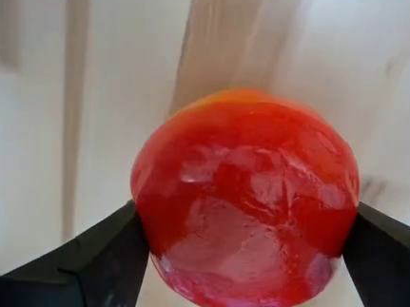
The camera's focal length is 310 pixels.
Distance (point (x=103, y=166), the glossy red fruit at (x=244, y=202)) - 3 in
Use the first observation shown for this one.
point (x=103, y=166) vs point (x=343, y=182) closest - Point (x=343, y=182)
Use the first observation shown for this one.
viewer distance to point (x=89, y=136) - 5 in
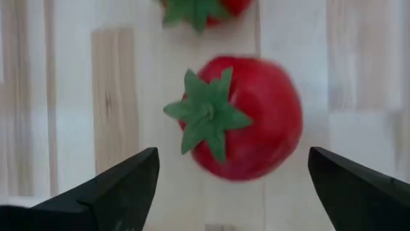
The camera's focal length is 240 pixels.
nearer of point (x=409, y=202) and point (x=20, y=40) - Point (x=409, y=202)
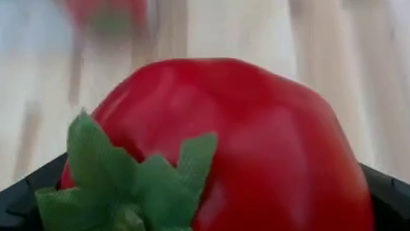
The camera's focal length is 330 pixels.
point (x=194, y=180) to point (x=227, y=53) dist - 9 in
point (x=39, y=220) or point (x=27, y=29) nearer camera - Point (x=39, y=220)
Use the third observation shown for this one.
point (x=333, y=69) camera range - 10 in
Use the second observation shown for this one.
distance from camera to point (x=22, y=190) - 8 in
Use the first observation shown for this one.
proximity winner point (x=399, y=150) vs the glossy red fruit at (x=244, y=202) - The glossy red fruit at (x=244, y=202)
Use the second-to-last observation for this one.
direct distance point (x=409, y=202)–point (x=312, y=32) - 5 in
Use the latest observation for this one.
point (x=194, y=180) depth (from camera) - 2 in
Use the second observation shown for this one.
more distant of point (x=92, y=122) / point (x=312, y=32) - Point (x=92, y=122)
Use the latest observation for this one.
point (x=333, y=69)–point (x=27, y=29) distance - 10 in
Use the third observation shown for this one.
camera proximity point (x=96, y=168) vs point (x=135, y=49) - Point (x=96, y=168)
